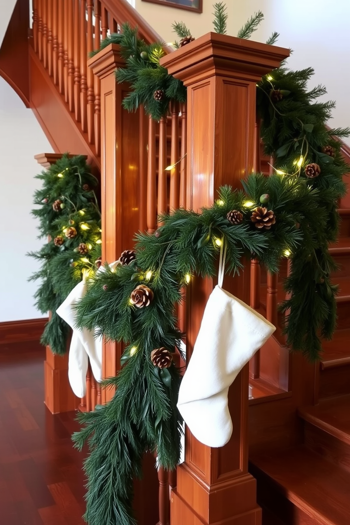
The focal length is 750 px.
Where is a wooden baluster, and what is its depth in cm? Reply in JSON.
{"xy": [255, 306], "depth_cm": 207.7}
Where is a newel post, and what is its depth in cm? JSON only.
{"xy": [116, 178], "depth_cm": 196.4}
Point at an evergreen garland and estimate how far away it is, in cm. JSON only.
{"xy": [65, 239], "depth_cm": 245.7}
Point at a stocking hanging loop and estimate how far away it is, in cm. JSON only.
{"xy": [222, 262], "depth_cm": 156.5}
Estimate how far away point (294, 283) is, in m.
1.775
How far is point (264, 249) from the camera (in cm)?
157.0
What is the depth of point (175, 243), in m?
1.582
